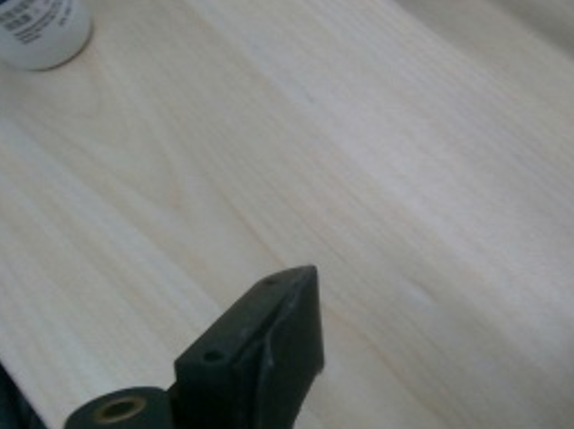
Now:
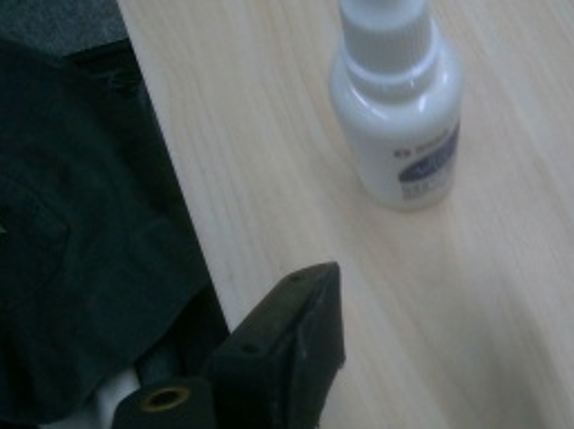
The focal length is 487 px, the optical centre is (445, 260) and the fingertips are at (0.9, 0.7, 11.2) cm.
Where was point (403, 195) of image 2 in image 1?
[17, 38]
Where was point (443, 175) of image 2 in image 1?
[45, 2]
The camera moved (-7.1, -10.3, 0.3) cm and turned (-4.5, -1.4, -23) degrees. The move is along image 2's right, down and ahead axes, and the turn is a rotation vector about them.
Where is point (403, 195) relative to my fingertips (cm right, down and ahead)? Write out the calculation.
Same point in image 1: (17, 38)
Lens distortion: small
With the camera's turn undone = (17, 38) rotated by (4.5, 1.4, 23) degrees = (147, -160)
Shift in y = -160 - 195 = -355 px
Pixels from centre = -160 - 260 = -420 px
Depth = (focal length · move down - pixels from centre · move ahead) / shift = (487 · (-10.3) - (-420) · 0.3) / (-355) = (-5016.1 - (-126)) / (-355) = -4890.1 / (-355) = 13.8 cm
Right of the camera = (x - centre x) · depth / focal length = (403 - 445) · 13.8 / 487 = -1.2 cm
Down from the camera = (y - centre y) · depth / focal length = (195 - 260) · 13.8 / 487 = -1.8 cm
Offset = (right, down, depth) - fingertips = (-1.2, -1.8, 13.8) - (0.9, 0.7, 11.2) = (-2.1, -2.5, 2.6) cm
If I closed now, would that point be between the fingertips? no
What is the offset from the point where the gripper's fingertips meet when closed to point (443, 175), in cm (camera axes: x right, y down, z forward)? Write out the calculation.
Same point in image 1: (45, 2)
Lens distortion: small
With the camera's turn undone = (45, 2) rotated by (4.5, 1.4, 23) degrees = (186, -186)
Shift in y = -186 - 175 = -361 px
Pixels from centre = -186 - 260 = -446 px
Depth = (focal length · move down - pixels from centre · move ahead) / shift = (487 · (-10.3) - (-446) · 0.3) / (-361) = (-5016.1 - (-133.8)) / (-361) = -4882.3 / (-361) = 13.5 cm
Right of the camera = (x - centre x) · depth / focal length = (443 - 445) · 13.5 / 487 = -0.1 cm
Down from the camera = (y - centre y) · depth / focal length = (175 - 260) · 13.5 / 487 = -2.4 cm
Offset = (right, down, depth) - fingertips = (-0.1, -2.4, 13.5) - (0.9, 0.7, 11.2) = (-1.0, -3.1, 2.3) cm
If I closed now, would that point be between the fingertips? no
